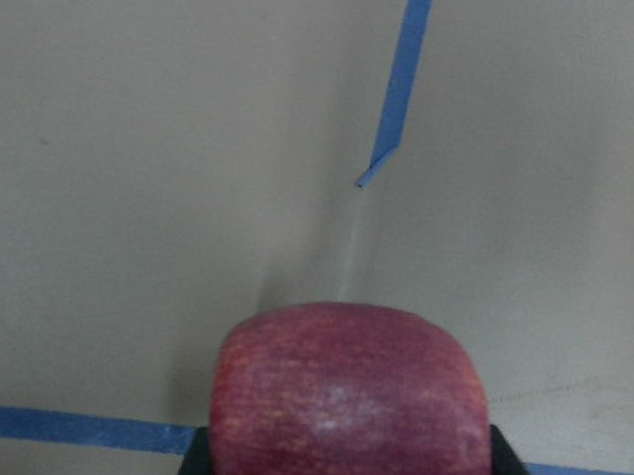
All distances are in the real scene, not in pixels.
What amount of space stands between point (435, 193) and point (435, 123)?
26 millimetres

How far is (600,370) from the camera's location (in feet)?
0.790

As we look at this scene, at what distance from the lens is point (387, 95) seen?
20.8 centimetres

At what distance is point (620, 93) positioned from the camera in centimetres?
23.9

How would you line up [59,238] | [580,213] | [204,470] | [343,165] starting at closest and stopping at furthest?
1. [204,470]
2. [59,238]
3. [343,165]
4. [580,213]

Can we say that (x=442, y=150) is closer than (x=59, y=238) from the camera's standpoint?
No

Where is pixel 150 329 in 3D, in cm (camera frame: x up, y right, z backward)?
(-3.0, -5.4, -18.5)

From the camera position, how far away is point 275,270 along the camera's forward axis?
0.648 ft

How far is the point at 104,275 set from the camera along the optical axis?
0.180 m

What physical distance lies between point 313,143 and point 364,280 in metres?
0.052

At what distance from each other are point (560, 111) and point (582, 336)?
3.56 inches

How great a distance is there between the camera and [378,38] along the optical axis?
20.6 centimetres

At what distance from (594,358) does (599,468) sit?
0.047 metres

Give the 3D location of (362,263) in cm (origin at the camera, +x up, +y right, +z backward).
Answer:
(-0.9, 1.6, -20.7)

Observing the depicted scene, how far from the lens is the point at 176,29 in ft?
0.606

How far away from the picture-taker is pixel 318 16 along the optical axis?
0.653 ft

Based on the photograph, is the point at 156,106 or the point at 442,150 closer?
the point at 156,106

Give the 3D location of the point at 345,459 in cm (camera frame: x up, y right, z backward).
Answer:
(-5.2, 0.7, -13.4)

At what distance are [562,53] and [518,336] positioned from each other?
0.367ft

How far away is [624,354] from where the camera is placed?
0.245 meters

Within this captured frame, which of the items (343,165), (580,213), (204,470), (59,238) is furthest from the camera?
(580,213)

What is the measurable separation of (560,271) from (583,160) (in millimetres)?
45

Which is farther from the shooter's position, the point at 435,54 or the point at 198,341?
the point at 435,54
